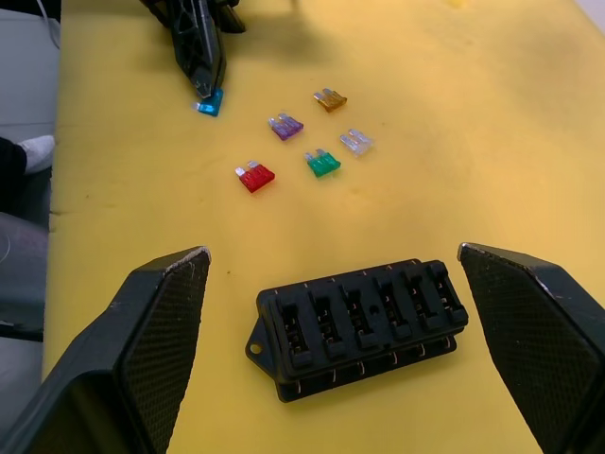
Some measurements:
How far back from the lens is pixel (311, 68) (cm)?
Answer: 28.8
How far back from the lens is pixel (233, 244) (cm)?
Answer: 20.1
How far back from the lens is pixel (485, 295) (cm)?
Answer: 9.3
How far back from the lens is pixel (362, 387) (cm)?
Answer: 17.9
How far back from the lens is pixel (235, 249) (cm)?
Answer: 20.0
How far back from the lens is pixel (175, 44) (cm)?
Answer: 25.1
